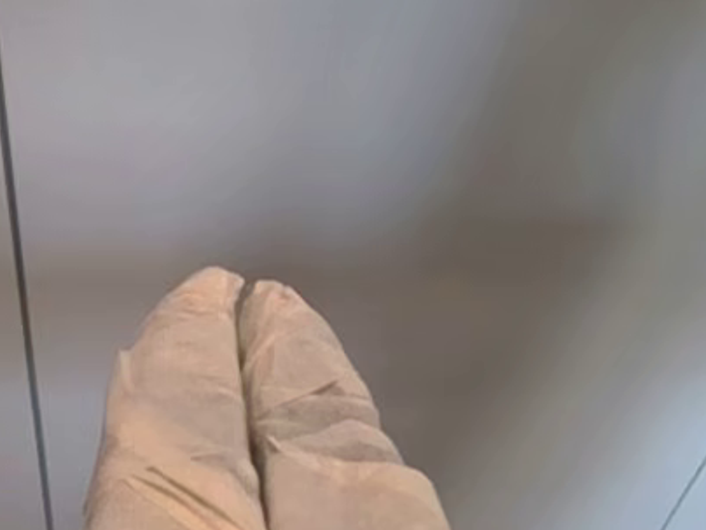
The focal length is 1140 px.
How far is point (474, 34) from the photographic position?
1.810ft

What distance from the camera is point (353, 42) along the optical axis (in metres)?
0.541

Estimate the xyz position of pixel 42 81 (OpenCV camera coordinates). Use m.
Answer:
(-0.145, -0.086, 0.522)

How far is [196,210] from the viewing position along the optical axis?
59.4 cm

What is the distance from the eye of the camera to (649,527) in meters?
0.886

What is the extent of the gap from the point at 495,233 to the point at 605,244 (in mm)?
65

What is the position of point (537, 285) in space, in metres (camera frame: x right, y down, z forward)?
(0.099, 0.013, 0.678)

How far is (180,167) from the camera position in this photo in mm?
572

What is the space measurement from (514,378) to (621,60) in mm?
230

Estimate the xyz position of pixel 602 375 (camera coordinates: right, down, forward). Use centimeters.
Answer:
(15.0, 7.0, 74.9)

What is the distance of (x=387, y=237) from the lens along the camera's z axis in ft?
2.069

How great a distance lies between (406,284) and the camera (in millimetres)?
660

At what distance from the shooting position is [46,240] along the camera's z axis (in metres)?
0.588

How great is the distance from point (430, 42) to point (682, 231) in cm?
20.4

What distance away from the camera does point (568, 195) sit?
634 millimetres
